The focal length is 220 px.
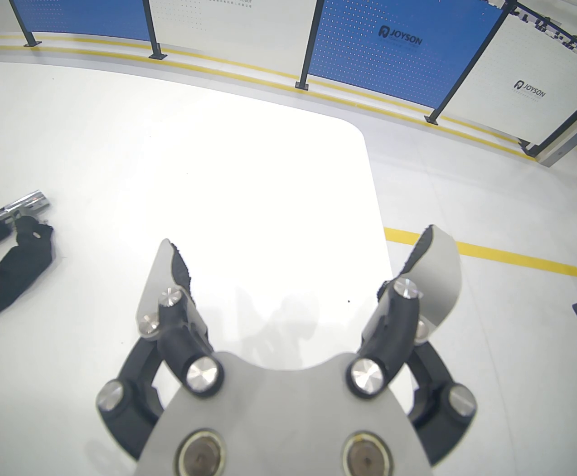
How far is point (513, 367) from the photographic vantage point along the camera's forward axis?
3.119 ft

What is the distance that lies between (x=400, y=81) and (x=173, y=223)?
2.634m

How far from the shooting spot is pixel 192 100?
0.366 meters

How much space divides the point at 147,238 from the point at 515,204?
2467 millimetres

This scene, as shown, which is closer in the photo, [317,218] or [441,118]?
[317,218]

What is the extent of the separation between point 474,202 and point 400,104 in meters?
1.362

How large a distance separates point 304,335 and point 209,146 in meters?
0.283

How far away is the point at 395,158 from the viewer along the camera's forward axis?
5.654ft

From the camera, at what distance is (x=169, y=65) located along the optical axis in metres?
1.965

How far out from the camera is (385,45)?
1780 mm

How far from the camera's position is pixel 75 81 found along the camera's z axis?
0.340 metres

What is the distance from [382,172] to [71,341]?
1.770m

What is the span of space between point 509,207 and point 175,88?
231.2cm

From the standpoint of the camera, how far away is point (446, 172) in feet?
5.690

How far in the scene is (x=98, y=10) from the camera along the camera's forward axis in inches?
67.16

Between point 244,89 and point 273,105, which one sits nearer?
point 273,105

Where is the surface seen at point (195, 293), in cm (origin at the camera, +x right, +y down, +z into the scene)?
(-8.8, 5.3, 20.5)

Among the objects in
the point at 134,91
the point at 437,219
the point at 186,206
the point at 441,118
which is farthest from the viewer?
the point at 441,118

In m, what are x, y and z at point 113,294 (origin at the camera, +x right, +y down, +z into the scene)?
(-0.158, 0.052, 0.191)

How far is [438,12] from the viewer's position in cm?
149.4

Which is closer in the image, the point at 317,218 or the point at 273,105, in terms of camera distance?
the point at 317,218

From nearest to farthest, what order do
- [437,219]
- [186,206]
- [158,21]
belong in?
[186,206]
[437,219]
[158,21]

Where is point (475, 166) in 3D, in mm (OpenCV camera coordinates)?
(1694, -643, 1869)
